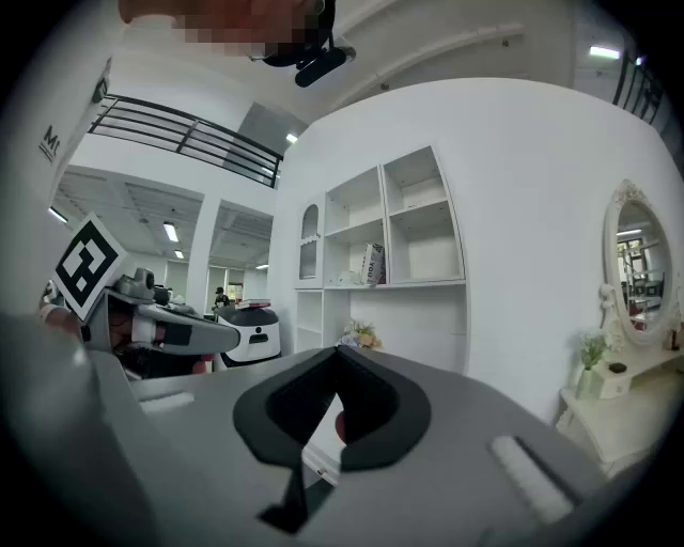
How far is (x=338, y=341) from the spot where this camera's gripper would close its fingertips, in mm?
950

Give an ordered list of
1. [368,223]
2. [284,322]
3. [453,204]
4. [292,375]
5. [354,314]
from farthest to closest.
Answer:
[284,322] → [354,314] → [368,223] → [453,204] → [292,375]

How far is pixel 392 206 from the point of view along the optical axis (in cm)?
79.5

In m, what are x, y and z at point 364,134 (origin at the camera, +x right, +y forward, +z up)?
(0.217, 1.253, 1.282)

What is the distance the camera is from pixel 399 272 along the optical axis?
74.6 cm

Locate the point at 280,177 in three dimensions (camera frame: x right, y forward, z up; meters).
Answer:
(-0.991, 2.321, 1.492)

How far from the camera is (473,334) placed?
61.4 centimetres

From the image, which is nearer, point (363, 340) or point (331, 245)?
point (363, 340)

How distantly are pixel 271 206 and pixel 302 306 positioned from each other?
6.424ft

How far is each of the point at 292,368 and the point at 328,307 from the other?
35.60 inches

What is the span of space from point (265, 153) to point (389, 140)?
2596 millimetres

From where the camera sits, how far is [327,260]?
1019mm

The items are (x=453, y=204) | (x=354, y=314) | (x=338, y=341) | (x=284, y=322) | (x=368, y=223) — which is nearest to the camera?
(x=453, y=204)

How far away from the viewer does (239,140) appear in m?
2.16

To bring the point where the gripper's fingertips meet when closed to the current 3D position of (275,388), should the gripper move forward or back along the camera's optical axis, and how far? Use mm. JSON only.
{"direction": "back", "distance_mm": 48}

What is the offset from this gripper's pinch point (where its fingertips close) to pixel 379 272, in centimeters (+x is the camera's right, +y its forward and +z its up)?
(19.0, 65.9, 3.9)

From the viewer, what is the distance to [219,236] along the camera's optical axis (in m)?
2.63

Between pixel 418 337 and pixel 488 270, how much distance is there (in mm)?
493

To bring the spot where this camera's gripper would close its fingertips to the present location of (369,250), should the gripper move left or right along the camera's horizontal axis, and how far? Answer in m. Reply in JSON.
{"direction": "right", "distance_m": 0.129}

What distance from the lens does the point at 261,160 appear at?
2.53 meters

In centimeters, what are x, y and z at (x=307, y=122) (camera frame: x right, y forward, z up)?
(-66.7, 244.3, 285.4)

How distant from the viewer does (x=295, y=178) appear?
1956mm

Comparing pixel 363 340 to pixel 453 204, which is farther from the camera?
pixel 363 340

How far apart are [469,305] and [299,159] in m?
2.51

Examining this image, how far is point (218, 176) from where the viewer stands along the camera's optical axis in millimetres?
1757

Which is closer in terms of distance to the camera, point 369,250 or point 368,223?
point 369,250

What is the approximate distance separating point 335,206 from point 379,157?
0.55 m
